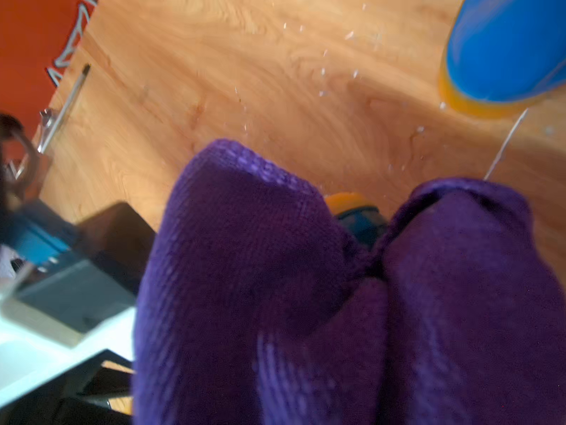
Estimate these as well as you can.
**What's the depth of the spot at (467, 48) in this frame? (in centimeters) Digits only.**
11.2

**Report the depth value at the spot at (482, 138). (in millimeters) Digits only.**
149

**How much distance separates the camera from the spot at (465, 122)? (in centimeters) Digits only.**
15.4

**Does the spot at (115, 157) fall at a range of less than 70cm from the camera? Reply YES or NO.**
YES

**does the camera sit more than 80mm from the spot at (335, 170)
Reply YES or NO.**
YES

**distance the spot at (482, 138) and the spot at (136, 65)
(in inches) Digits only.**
15.8

